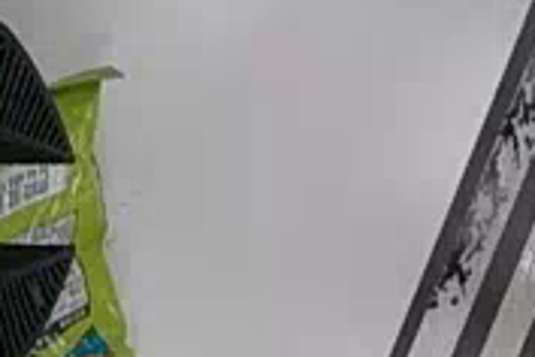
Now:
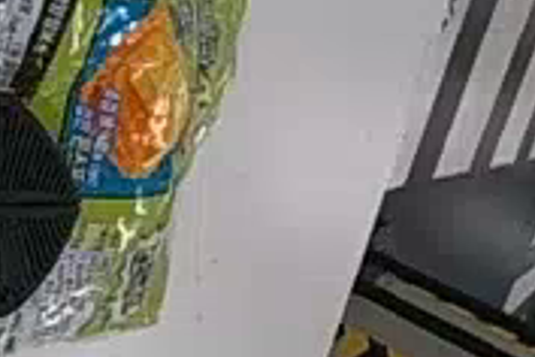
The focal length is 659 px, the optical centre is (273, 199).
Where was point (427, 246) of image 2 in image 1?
out of view
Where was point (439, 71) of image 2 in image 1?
[449, 346]
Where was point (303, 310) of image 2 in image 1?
out of view
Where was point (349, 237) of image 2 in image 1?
out of view
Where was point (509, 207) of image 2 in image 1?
out of view
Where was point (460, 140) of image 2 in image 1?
out of view
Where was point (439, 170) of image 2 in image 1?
out of view
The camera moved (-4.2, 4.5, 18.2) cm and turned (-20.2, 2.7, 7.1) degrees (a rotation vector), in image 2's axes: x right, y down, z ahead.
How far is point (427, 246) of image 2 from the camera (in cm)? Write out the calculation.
In image 1: out of view, so can't triangulate
Depth by eye ≈ 352.4 cm
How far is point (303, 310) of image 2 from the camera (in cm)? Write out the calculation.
In image 1: out of view, so can't triangulate
Depth by eye ≈ 51.1 cm
